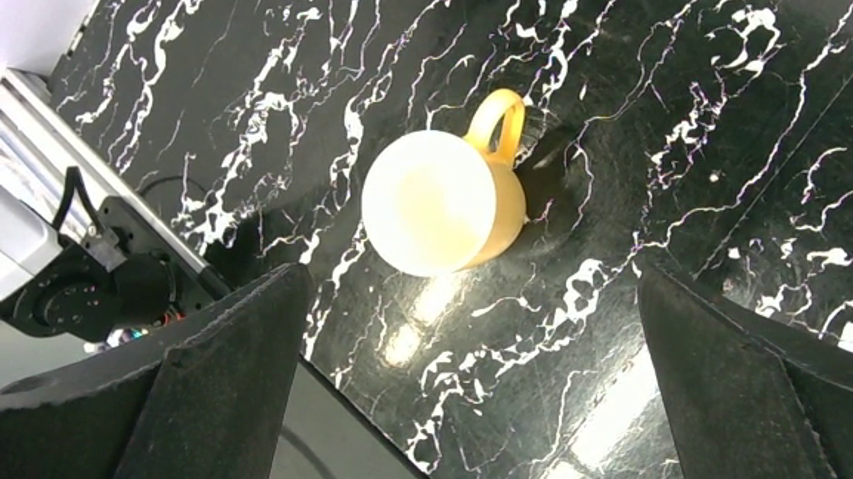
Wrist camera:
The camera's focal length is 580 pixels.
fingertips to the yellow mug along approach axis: 0.128 metres
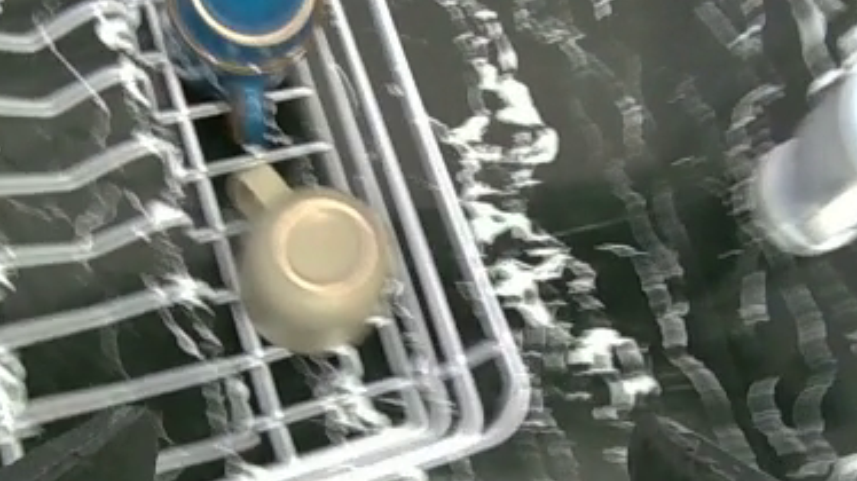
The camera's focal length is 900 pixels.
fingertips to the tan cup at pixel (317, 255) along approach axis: 0.170 metres
